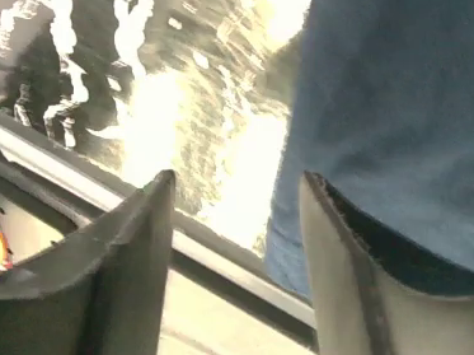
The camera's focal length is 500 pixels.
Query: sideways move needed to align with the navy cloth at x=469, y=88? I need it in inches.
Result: About 2.5 in right.
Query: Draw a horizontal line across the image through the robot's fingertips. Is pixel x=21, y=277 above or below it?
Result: Pixel x=21, y=277 appears below the robot's fingertips in the image.
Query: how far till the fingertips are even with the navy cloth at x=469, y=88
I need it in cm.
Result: 1.1 cm along the approach axis.
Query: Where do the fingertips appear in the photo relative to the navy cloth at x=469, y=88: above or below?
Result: In the photo, the fingertips are below the navy cloth at x=469, y=88.
